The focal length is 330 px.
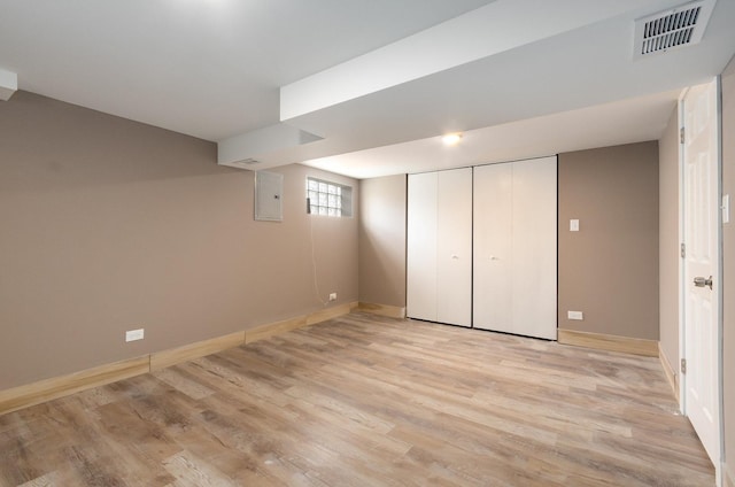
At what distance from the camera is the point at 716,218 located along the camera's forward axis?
1.67 meters

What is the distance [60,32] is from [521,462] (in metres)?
3.28

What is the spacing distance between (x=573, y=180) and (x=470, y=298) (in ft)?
6.25

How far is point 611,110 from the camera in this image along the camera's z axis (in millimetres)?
2605

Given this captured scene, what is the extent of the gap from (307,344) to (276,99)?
2623 mm

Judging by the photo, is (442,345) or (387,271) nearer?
(442,345)

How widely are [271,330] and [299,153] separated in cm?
224

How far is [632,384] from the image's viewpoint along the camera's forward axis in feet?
9.00

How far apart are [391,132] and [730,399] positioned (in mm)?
2383

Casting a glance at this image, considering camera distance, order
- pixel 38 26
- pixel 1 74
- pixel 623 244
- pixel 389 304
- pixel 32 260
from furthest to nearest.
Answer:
pixel 389 304 → pixel 623 244 → pixel 32 260 → pixel 1 74 → pixel 38 26

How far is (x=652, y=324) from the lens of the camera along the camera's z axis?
3.41 metres

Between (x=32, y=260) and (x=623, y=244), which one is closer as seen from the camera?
(x=32, y=260)

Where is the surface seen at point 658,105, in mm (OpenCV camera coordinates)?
(2220, -1055, 2510)

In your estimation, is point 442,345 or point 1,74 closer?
point 1,74

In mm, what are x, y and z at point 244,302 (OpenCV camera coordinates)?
(-1445, 692, 3854)

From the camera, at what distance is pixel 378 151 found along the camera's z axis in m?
3.81

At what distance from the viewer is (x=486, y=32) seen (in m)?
1.50

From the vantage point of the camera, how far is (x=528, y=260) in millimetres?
4102

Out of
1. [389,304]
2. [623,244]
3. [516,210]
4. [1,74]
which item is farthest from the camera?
[389,304]

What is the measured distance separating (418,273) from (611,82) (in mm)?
3603

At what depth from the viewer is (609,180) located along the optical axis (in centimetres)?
362

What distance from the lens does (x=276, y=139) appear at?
3053 millimetres

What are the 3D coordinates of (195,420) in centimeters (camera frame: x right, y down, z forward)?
(-114, 118, 219)
